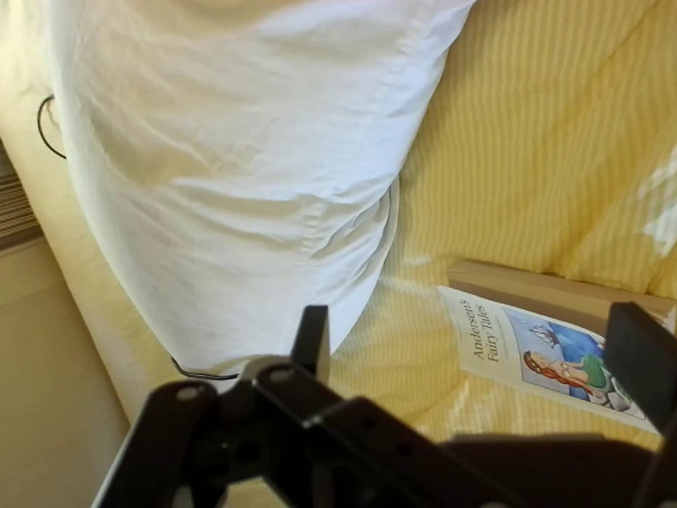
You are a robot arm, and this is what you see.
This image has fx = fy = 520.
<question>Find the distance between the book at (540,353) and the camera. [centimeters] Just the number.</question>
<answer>45.8</answer>
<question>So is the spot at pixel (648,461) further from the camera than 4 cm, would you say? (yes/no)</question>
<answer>yes</answer>
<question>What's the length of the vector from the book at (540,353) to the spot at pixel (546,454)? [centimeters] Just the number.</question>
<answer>40.0</answer>
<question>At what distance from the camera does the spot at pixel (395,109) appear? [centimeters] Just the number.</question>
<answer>39.3</answer>
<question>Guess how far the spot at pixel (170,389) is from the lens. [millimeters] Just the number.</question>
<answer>109</answer>
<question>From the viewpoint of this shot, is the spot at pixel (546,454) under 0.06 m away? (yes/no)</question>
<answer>no</answer>
